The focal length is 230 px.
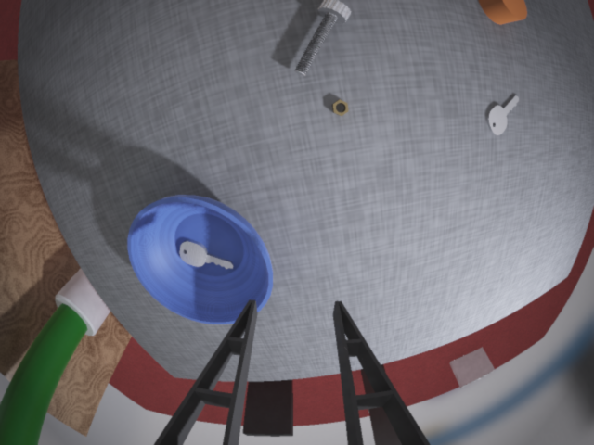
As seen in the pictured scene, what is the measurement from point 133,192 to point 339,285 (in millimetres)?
200

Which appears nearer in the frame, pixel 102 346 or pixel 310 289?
pixel 310 289

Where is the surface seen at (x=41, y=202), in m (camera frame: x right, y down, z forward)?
(-0.482, -0.038, 0.248)

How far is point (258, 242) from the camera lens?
0.140m

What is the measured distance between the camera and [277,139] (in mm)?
149

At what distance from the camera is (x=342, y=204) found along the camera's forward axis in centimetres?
17.1

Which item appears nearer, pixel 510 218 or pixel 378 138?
pixel 378 138

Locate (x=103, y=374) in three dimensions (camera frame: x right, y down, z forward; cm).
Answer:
(-40.7, 31.9, 29.6)

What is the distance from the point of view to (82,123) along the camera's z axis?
0.428 feet

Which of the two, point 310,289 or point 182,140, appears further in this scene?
point 310,289

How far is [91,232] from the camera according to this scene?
0.179 meters

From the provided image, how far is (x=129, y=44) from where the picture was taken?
10.7 centimetres

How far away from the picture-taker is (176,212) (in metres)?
0.161

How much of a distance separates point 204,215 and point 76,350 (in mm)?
444

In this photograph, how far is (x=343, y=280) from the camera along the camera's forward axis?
0.670ft

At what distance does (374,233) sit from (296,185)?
74mm

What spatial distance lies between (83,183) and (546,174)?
0.491m
